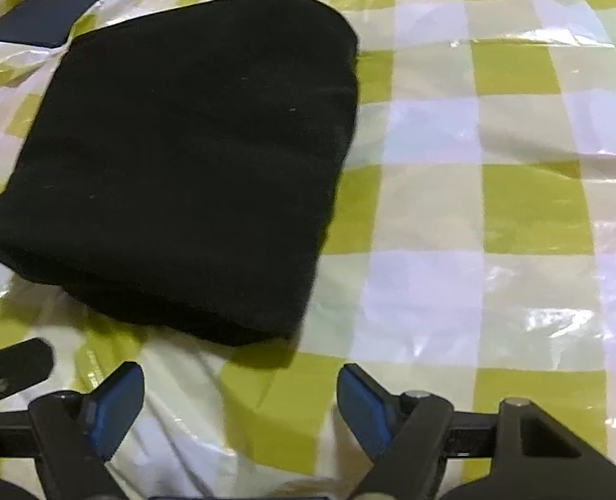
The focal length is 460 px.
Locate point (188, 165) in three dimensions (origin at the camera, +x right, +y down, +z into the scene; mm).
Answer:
(-64, -46, 244)

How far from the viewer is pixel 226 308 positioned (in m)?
0.193

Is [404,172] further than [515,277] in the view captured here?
Yes

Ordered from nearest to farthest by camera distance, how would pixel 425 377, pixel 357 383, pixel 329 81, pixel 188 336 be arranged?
pixel 357 383 → pixel 425 377 → pixel 188 336 → pixel 329 81

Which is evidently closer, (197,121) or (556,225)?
(556,225)

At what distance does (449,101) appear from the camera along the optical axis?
26.9cm

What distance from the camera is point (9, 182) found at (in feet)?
0.898

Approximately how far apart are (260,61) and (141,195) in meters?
0.116

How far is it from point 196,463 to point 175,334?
0.220 feet

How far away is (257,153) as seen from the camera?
0.242 metres

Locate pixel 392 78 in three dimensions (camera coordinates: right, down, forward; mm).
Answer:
(60, -115, 297)

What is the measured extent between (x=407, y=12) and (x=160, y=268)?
0.278m

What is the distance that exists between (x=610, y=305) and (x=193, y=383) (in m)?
0.198

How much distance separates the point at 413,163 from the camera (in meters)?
0.252

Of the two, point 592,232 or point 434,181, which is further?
point 434,181

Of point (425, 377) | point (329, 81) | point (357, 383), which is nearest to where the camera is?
point (357, 383)

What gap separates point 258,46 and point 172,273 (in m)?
0.165

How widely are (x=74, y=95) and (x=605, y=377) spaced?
354 mm

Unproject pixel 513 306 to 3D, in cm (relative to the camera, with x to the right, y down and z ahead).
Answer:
(9.1, 2.4, 18.9)

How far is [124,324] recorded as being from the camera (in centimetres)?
24.3

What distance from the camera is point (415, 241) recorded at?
0.739 feet

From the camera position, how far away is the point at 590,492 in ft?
0.182

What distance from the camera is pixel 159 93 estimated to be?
0.279 metres
